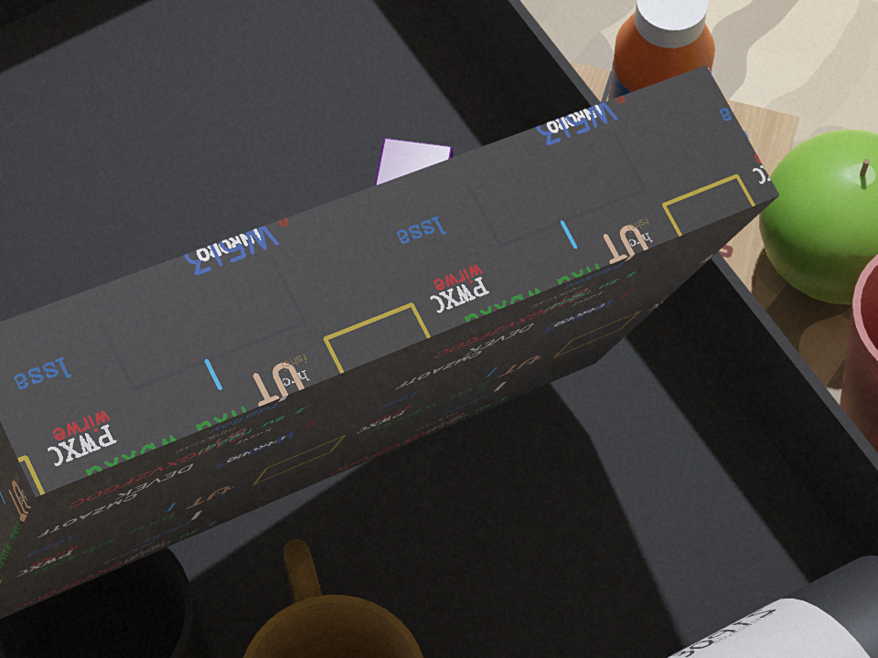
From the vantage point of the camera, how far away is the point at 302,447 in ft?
2.429

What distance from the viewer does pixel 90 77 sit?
0.991 metres

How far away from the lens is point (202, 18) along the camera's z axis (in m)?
1.007

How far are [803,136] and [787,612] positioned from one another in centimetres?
29.1

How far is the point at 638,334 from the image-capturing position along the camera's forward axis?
927 millimetres

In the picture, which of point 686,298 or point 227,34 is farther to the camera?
point 227,34

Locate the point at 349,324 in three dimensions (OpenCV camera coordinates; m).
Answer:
(-0.028, -0.001, 0.662)

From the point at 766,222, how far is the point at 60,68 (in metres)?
0.342

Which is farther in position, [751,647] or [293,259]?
[751,647]

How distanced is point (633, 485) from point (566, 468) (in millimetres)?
29

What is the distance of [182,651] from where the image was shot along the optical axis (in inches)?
30.61

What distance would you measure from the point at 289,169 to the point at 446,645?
0.793ft

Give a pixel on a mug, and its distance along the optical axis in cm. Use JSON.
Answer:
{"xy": [328, 621], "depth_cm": 80.3}

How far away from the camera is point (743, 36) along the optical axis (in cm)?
100.5

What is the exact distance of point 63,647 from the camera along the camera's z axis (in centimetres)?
85.5

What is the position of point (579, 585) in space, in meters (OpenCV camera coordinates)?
(0.059, 0.107, 0.872)

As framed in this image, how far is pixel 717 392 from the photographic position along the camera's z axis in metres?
0.913

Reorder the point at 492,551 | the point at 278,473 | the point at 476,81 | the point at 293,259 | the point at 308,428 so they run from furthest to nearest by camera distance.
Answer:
the point at 476,81
the point at 492,551
the point at 278,473
the point at 308,428
the point at 293,259
